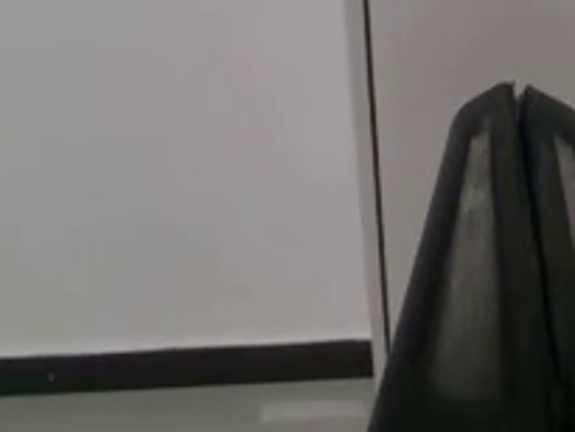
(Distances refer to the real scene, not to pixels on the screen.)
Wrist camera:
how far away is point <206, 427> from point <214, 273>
20.2 centimeters
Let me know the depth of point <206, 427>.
109.0 centimeters
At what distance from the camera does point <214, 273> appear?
99.8 centimeters
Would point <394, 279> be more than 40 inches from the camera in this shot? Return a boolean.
False
